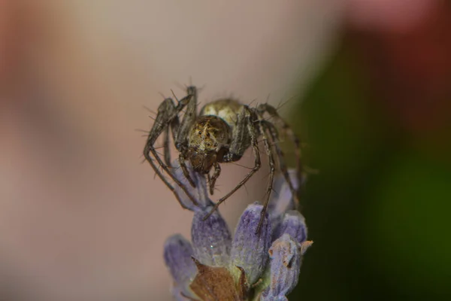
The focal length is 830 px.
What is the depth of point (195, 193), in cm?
5.0
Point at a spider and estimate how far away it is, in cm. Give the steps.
Position in the image: (217, 141)
Edge pixels: (148, 135), (300, 150)
Span in pixels = √((300 - 148)² + (150 - 135)²) = 153 px
Real span ≈ 1.0 cm
Distance = focal length × real span / span in pixels = 830 × 1.0 / 153 = 5.4 cm
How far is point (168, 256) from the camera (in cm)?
4.9
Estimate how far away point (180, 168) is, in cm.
5.1
